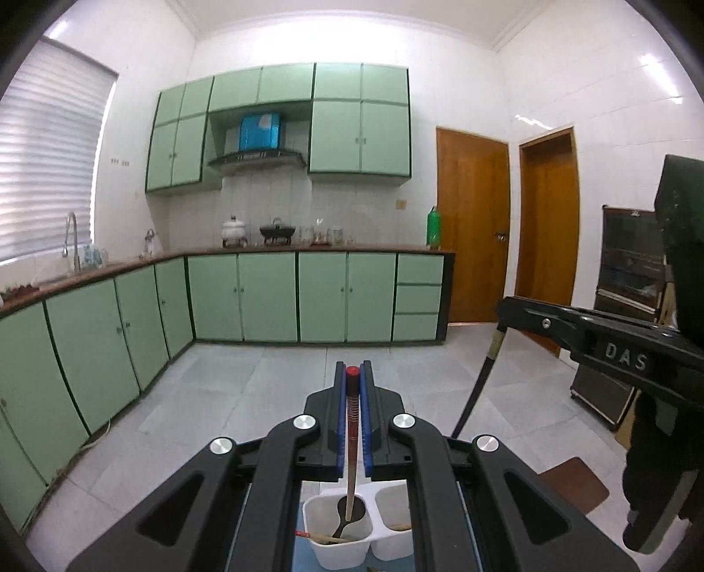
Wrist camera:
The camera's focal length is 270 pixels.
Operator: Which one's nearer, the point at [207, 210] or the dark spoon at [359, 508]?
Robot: The dark spoon at [359, 508]
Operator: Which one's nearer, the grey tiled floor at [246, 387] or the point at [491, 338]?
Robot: The grey tiled floor at [246, 387]
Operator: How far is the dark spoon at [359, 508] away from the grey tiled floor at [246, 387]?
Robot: Approximately 146.4 centimetres
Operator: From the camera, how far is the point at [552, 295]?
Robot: Approximately 206.9 centimetres
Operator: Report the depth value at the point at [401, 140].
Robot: Approximately 182.1 centimetres
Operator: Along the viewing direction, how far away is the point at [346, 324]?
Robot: Approximately 207.6 centimetres
